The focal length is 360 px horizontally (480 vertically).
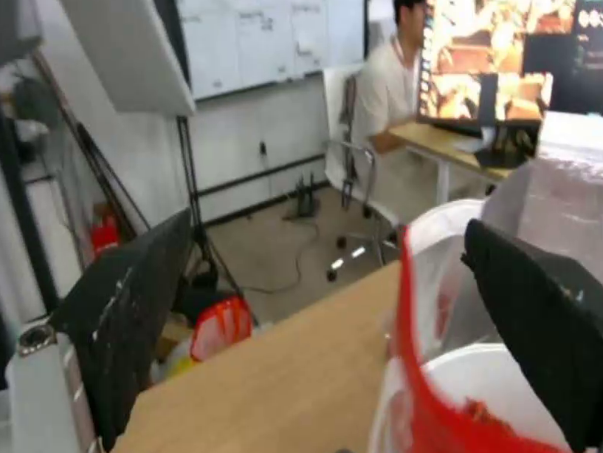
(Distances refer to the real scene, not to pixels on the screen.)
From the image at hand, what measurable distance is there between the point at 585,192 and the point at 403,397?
0.263 metres

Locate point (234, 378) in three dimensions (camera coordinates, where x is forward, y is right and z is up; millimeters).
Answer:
(607, -114, -194)

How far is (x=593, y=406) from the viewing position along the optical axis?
0.080m

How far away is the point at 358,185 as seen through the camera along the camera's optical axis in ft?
6.925

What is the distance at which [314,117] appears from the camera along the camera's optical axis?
323.6 centimetres

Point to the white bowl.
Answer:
(491, 386)

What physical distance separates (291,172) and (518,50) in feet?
7.268

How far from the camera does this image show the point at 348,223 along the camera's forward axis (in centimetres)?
299.1

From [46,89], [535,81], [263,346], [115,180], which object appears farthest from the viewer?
[115,180]

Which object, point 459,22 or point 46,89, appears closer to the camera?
point 459,22

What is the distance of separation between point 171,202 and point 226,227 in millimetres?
481

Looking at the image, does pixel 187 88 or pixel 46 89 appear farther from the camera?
pixel 46 89

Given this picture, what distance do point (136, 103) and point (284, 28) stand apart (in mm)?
1471

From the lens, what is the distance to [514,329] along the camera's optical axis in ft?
0.349

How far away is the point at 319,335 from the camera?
2.236 ft

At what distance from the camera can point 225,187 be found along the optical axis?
2957mm

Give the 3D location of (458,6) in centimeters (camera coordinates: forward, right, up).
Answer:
(119.4, 52.3, 54.8)

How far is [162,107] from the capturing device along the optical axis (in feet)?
5.027
